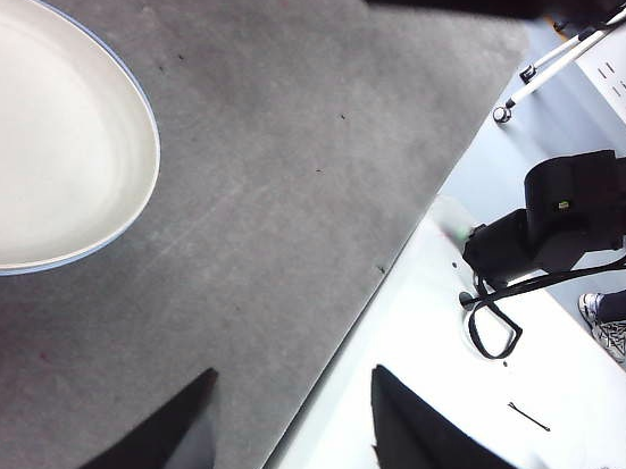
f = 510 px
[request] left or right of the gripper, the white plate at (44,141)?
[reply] Left.
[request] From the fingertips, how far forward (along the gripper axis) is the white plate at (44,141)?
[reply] 21.1 centimetres.
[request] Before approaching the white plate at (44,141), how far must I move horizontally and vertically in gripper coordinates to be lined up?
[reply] Left by 15.2 centimetres and up by 2.8 centimetres.
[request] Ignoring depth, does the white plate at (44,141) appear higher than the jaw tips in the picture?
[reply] Yes.
